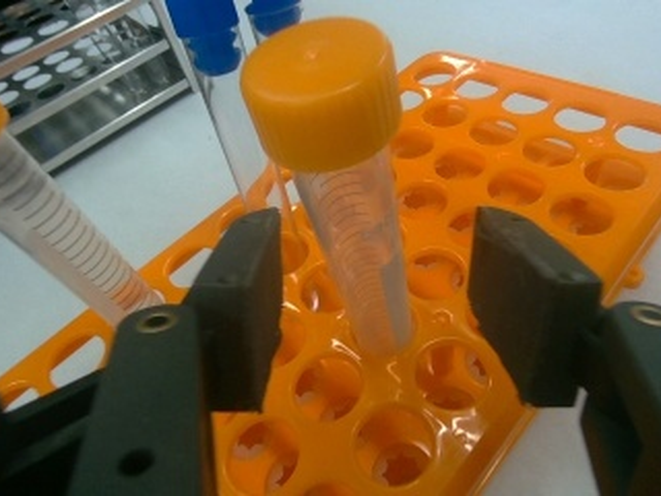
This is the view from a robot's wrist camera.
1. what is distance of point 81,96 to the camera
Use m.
Approx. 0.289m
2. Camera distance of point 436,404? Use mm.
Approx. 111mm
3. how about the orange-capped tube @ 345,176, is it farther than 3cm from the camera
Yep
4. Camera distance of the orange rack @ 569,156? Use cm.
Approx. 15.4cm
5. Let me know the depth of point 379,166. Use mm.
Approx. 66mm
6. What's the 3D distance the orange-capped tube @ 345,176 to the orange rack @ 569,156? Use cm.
Approx. 12.4cm
